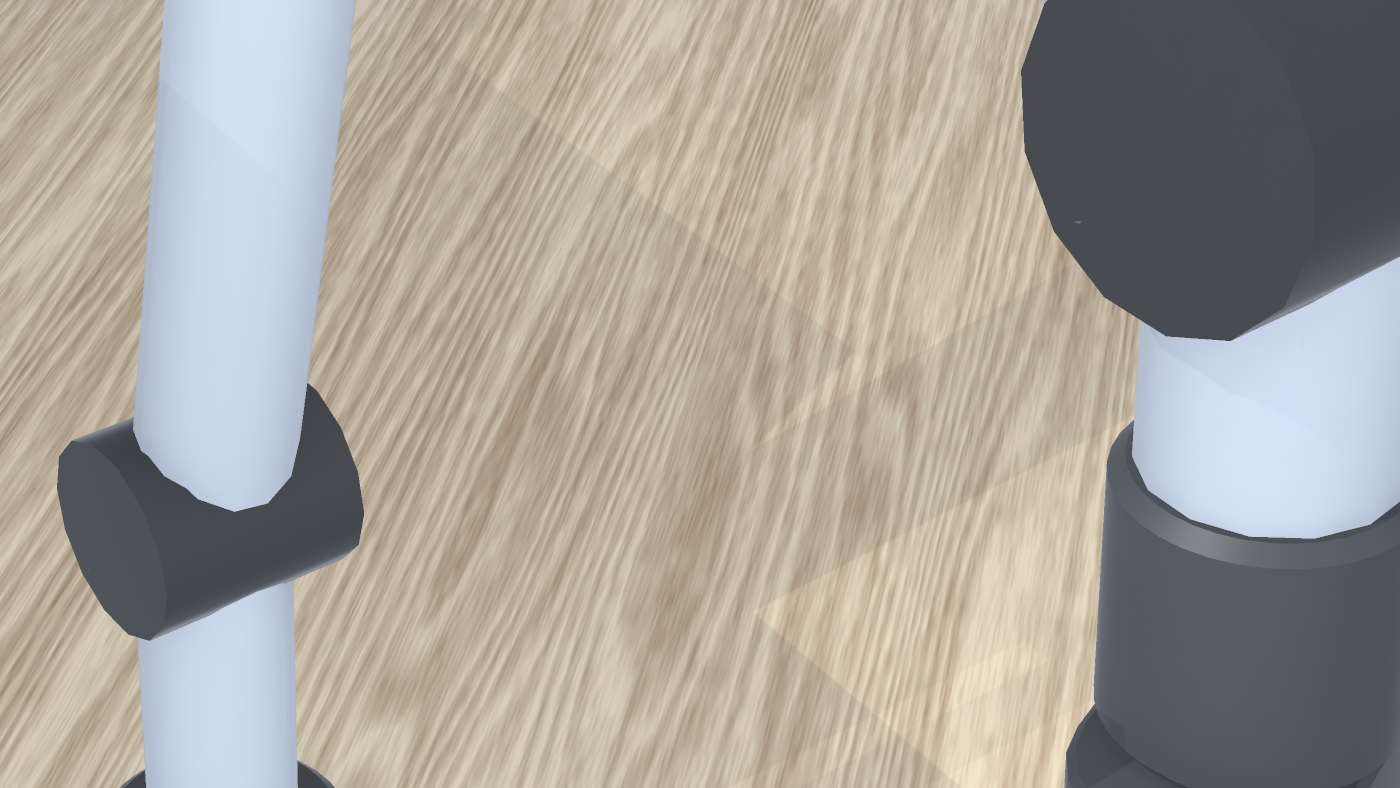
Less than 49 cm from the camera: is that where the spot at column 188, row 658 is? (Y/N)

N.

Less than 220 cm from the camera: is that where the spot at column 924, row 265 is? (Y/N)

Y.

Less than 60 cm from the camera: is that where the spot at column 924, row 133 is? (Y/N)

N.

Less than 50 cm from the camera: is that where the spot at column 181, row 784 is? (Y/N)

N.

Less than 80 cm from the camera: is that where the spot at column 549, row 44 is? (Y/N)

N.

